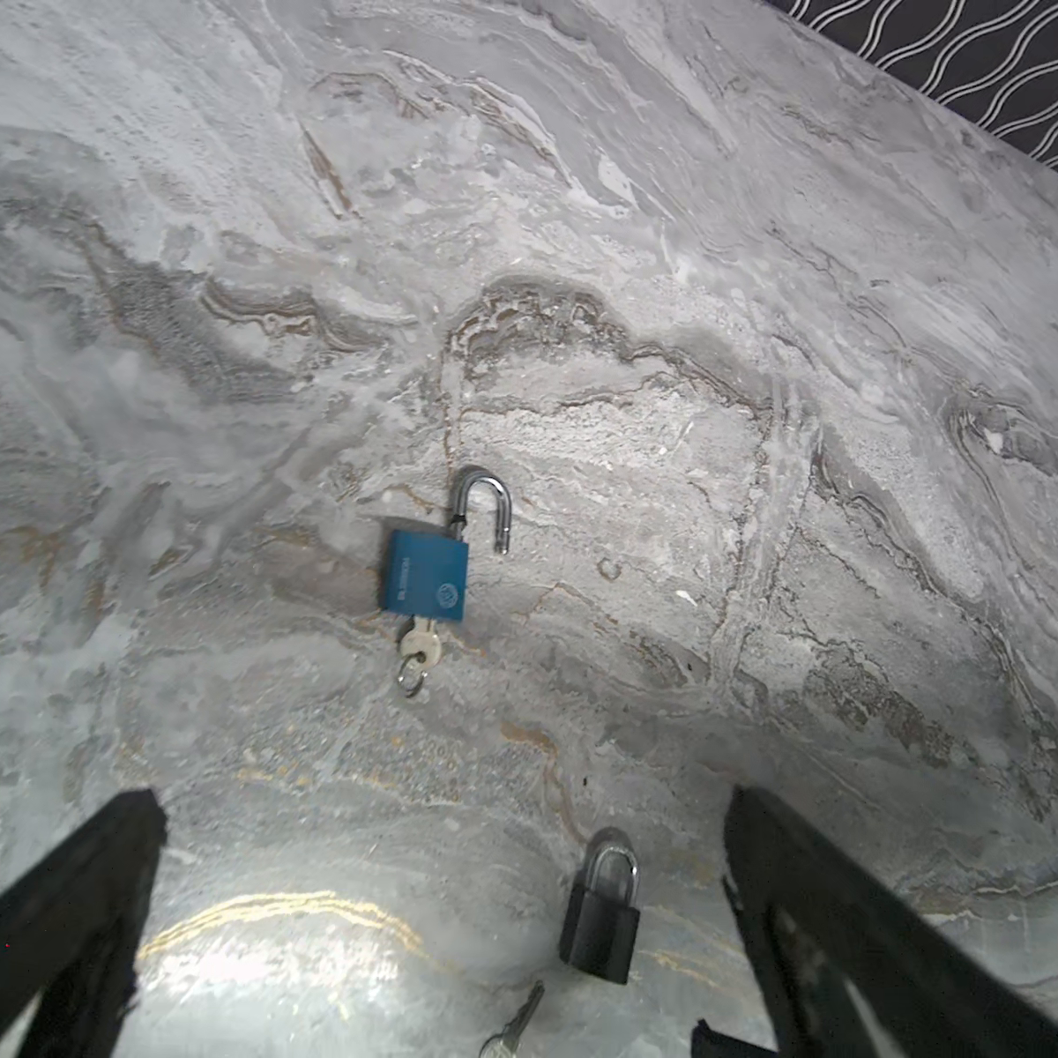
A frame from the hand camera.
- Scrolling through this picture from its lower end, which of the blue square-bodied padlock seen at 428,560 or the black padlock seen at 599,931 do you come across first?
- the black padlock
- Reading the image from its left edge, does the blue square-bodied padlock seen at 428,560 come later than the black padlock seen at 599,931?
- no
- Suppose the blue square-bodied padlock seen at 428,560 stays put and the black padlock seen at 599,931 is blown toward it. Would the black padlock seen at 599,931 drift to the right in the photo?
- no
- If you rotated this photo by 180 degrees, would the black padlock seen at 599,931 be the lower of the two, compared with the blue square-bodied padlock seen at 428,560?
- no
